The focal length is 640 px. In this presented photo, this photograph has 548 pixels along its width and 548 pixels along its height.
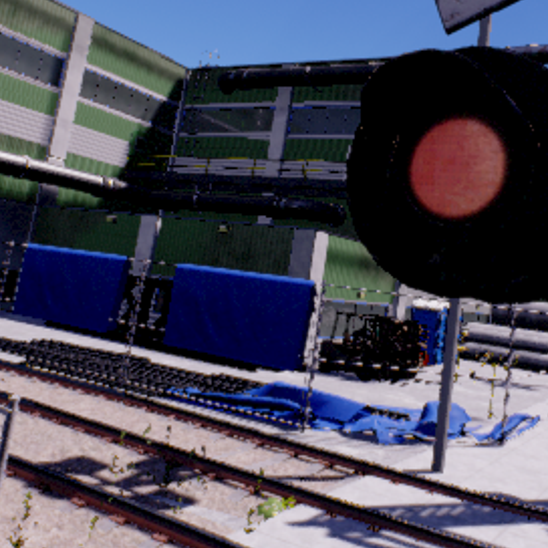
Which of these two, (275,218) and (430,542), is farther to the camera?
(275,218)

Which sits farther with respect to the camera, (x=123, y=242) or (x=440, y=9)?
(x=123, y=242)

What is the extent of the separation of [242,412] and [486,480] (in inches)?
231

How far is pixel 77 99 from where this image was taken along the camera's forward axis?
3415 cm

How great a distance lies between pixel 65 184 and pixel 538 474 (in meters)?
27.0

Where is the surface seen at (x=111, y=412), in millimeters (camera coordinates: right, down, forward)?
(-3038, 2587, 13922)

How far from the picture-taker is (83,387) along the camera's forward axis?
15.5 m

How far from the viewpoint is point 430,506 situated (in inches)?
388

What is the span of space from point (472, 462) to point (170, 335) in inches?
302

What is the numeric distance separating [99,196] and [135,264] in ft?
24.6

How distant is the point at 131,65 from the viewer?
3674cm

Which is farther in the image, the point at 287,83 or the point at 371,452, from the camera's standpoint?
the point at 287,83

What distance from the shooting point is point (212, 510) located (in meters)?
9.44

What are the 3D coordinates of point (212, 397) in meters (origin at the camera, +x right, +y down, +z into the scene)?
(-1.29, 2.79, 16.18)

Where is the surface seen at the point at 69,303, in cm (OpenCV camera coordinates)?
(-526, 61, 1862)

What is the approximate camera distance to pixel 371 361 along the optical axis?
2301 cm

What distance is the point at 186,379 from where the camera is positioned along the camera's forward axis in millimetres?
17886

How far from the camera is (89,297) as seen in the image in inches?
715

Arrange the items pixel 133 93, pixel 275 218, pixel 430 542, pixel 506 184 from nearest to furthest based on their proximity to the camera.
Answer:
pixel 506 184, pixel 430 542, pixel 275 218, pixel 133 93

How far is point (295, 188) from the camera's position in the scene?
34.2 metres

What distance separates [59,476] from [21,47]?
27.8 meters

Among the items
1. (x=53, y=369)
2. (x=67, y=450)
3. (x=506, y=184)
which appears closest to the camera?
(x=506, y=184)

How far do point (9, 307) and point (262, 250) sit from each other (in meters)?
14.4
